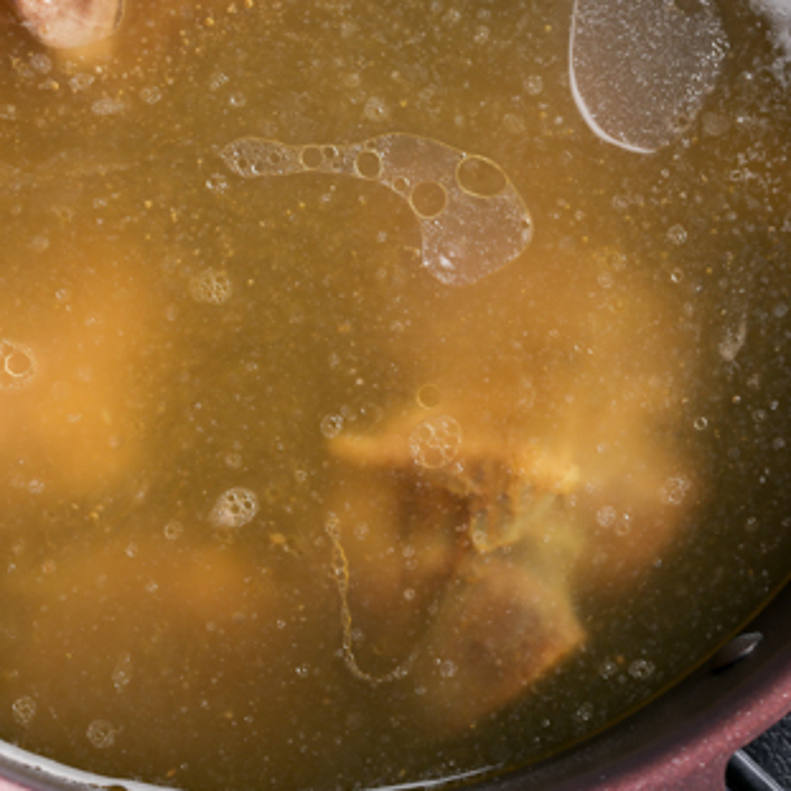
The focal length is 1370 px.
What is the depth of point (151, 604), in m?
0.250
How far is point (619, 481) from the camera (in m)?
0.255
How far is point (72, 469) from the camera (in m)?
0.250
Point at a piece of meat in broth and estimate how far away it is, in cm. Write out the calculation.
Position in the image: (509, 484)
Endpoints: (428, 713), (616, 275)
Span in pixels = √((616 − 428)² + (713 − 275)²) = 477 px
Physical span ≈ 8.8 cm
Distance = focal length × physical span / span in pixels = 1370 × 8.8 / 477 = 25.3 cm
